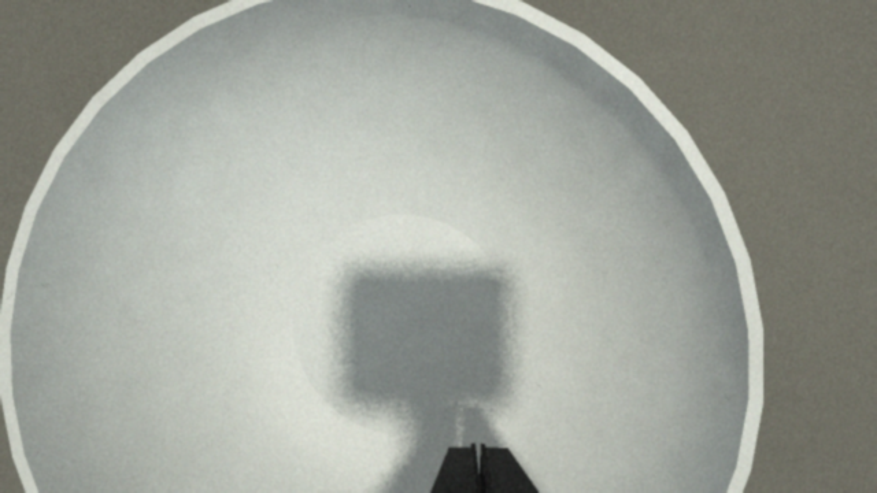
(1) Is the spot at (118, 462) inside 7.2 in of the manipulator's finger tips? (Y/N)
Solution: Y
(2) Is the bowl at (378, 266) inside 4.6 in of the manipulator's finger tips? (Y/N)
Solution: Y
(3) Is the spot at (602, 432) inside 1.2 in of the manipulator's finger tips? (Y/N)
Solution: N
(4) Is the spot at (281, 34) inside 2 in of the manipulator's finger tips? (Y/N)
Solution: N
